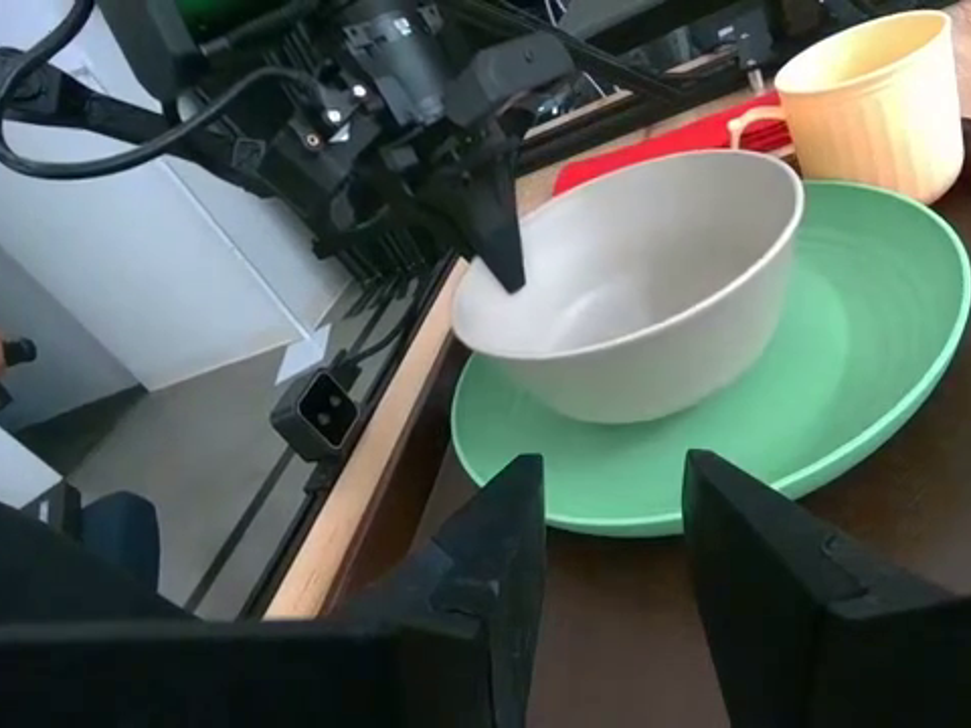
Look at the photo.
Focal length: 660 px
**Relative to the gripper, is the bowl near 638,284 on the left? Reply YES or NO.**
NO

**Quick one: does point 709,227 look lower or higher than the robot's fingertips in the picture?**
higher

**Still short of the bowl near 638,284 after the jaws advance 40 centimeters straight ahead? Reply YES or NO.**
NO

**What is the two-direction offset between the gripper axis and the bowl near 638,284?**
right 4.2 centimeters and down 3.4 centimeters

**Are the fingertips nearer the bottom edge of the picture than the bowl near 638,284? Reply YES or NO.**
YES

